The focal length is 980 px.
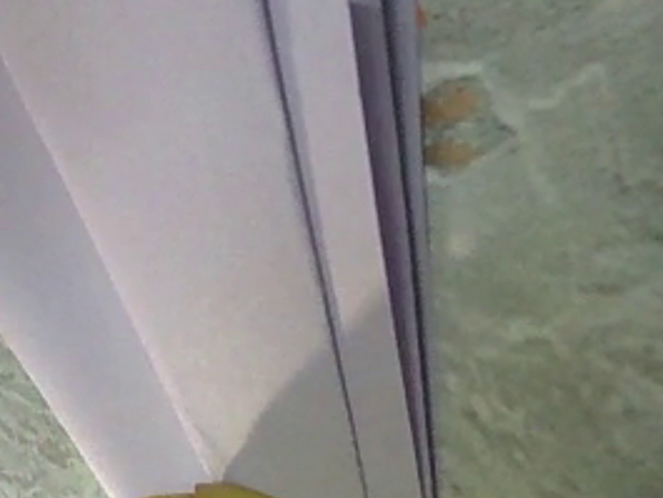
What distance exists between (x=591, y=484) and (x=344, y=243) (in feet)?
0.075

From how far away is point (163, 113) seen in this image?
0.261 feet

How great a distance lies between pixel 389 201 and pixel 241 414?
0.028 metres

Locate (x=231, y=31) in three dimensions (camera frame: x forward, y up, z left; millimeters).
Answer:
(72, 16, 7)

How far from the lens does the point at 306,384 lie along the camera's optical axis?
81mm

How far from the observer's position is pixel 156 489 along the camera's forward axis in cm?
10.1

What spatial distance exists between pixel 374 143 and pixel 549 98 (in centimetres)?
1.3

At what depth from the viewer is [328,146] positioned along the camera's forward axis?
70 mm

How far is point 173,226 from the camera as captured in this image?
0.276ft

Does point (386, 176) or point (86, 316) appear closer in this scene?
point (386, 176)

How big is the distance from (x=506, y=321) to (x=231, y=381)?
0.028m

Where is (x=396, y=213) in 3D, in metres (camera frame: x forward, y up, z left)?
(0.070, 0.003, -0.004)

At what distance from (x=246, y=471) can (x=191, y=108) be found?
34 mm

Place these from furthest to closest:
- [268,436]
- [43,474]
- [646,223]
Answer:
[43,474], [268,436], [646,223]

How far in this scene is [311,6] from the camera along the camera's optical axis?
0.067 metres

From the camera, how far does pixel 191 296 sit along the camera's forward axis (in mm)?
86

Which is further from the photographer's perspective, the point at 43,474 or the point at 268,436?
the point at 43,474

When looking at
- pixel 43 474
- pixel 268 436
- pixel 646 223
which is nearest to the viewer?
pixel 646 223

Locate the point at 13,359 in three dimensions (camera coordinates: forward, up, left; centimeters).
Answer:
(11.2, -1.3, 3.7)

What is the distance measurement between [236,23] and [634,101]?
0.029 metres

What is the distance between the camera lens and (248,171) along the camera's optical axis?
0.076 m

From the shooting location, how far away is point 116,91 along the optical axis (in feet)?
0.270
